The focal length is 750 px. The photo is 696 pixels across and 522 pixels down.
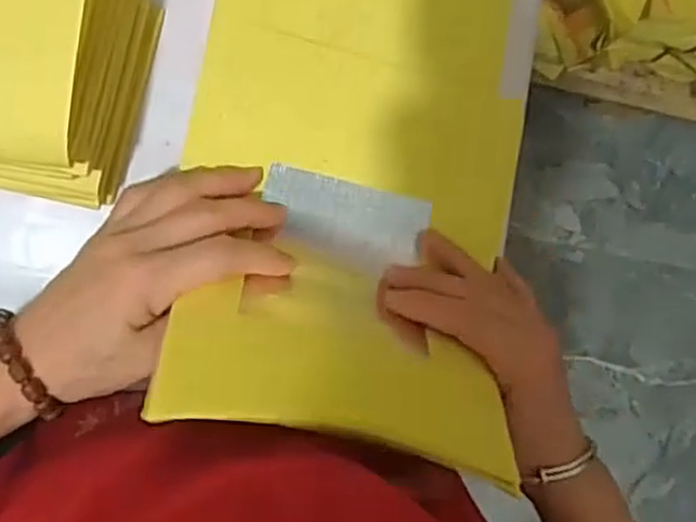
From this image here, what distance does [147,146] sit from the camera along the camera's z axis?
0.437 meters

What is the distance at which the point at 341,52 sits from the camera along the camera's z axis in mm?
408

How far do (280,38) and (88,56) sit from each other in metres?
0.104

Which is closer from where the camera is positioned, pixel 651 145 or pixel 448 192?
pixel 448 192

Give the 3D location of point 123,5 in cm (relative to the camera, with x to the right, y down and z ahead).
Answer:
(-11.7, -13.3, 38.7)

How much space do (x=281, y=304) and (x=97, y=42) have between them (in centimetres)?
15.5

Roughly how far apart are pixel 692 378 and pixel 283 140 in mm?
1320

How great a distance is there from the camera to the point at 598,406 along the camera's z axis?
156.9 cm

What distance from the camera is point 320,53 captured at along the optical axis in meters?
0.406

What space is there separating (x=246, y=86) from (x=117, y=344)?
15.4 cm

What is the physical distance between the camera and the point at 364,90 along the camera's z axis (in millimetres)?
413

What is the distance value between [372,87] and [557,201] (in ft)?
3.518

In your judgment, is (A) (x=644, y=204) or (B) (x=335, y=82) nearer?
(B) (x=335, y=82)

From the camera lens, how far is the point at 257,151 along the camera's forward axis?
0.407 metres

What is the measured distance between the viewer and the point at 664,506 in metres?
1.466

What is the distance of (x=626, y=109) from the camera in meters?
1.358

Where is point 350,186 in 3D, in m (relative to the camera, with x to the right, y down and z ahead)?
(0.001, -0.040, 0.399)

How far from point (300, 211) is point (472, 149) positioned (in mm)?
103

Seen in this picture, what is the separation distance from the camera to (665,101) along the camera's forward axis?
1.333 metres

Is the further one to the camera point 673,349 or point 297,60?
point 673,349

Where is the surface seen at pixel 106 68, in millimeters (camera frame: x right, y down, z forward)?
(-121, -97, 374)
